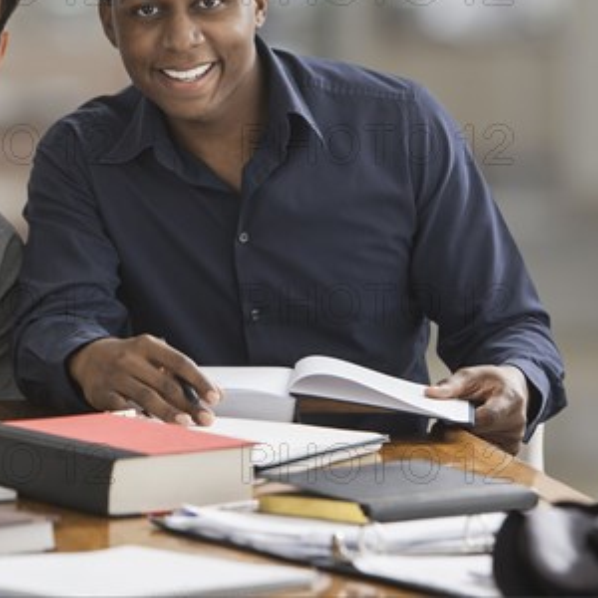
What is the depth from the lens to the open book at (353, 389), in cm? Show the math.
Edge pixels: (216, 404), (474, 408)
True size across the line of sight: about 22.8 cm
Size in the image = sqrt((474 - 216)^2 + (408 - 404)^2) = 258 px
Focal length: about 3960 px
Depth = focal length * true size / size in the image = 3960 * 22.8 / 258 = 350.0 cm
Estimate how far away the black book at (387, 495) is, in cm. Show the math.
Edge pixels: (270, 478), (538, 500)
True size across the line of sight: about 21.7 cm
Size in the image = sqrt((538 - 270)^2 + (500 - 478)^2) = 269 px
Depth = focal length * true size / size in the image = 3960 * 21.7 / 269 = 319.4 cm
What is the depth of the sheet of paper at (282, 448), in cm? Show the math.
Edge pixels: (198, 428), (382, 445)
True size across the line of sight: about 15.9 cm
Size in the image = sqrt((382 - 198)^2 + (445 - 428)^2) = 185 px
Depth = focal length * true size / size in the image = 3960 * 15.9 / 185 = 340.3 cm
